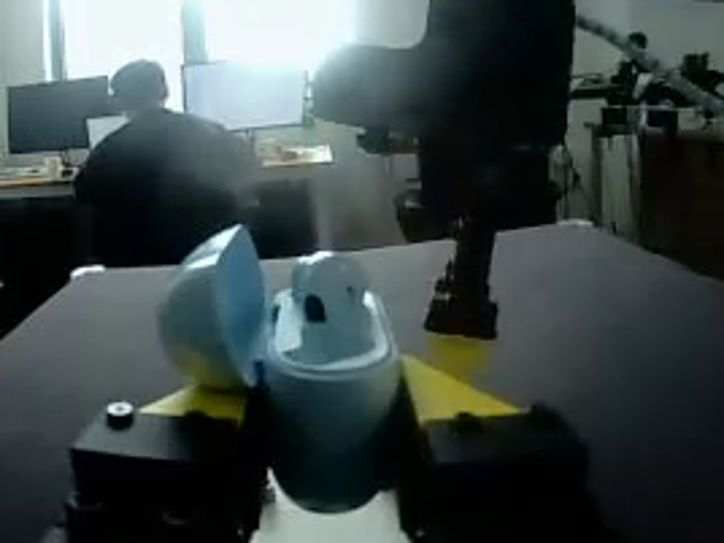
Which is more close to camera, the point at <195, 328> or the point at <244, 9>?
The point at <195, 328>
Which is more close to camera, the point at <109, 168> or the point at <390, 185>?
The point at <109, 168>
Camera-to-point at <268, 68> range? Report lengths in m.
About 2.33 m
